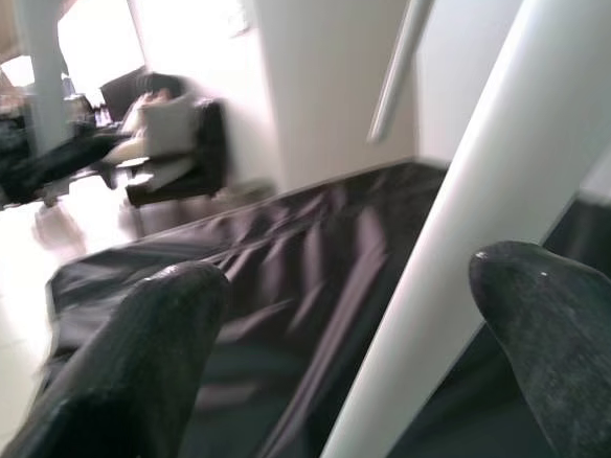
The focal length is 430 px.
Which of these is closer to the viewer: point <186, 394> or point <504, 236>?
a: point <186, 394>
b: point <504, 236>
a
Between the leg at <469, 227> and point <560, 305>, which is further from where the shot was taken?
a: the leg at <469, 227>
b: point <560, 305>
a
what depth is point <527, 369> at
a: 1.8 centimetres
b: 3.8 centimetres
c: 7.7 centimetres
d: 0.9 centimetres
c
